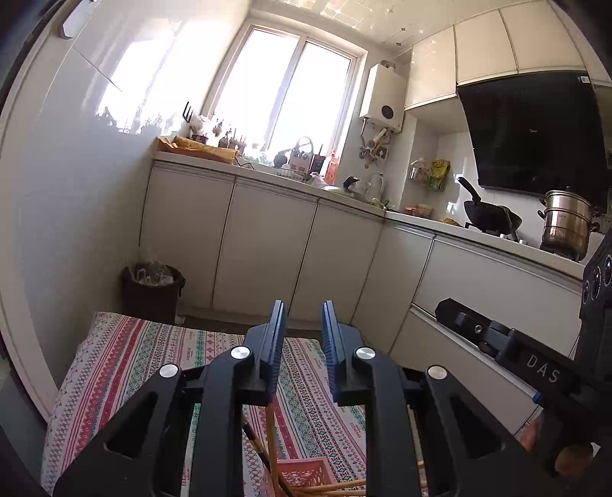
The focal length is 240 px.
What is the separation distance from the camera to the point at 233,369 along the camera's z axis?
69 millimetres

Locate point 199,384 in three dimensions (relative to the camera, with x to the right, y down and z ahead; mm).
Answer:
(-36, 46, 66)

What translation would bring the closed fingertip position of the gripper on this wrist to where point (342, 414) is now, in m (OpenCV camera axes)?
(0.075, 0.304, 0.269)

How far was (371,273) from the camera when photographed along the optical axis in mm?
1298

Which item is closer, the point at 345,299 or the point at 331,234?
the point at 331,234

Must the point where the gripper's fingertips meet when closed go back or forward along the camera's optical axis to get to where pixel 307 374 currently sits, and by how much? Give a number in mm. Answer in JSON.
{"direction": "forward", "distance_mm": 378}

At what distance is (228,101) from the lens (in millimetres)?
1459

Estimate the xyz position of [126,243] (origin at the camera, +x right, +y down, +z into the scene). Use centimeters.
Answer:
(-73.0, -2.8, 75.5)

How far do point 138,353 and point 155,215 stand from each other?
2.395 ft

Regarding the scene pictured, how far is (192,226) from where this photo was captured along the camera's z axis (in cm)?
97.6

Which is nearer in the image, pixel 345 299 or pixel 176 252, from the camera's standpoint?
pixel 176 252

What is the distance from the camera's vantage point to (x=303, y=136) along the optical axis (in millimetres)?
1658

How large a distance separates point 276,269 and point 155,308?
60.4cm

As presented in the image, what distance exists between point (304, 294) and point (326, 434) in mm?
912

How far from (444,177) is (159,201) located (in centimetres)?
180.0

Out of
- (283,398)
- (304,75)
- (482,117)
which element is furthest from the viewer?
(304,75)

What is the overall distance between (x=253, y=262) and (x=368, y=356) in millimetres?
1071

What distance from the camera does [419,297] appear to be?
3.087ft

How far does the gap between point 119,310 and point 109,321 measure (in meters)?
0.448

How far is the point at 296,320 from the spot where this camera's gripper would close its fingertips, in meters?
1.203

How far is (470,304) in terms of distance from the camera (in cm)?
69.2

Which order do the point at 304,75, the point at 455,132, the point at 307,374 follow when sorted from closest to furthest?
the point at 307,374 < the point at 455,132 < the point at 304,75

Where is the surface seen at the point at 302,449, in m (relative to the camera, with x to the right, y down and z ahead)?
(-0.006, 0.339, 0.298)

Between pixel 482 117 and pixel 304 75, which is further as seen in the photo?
pixel 304 75

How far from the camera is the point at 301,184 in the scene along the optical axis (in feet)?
3.553

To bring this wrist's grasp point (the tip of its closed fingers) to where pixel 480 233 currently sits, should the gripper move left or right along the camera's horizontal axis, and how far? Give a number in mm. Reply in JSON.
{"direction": "right", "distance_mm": 627}

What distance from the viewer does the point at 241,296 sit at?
1.136 meters
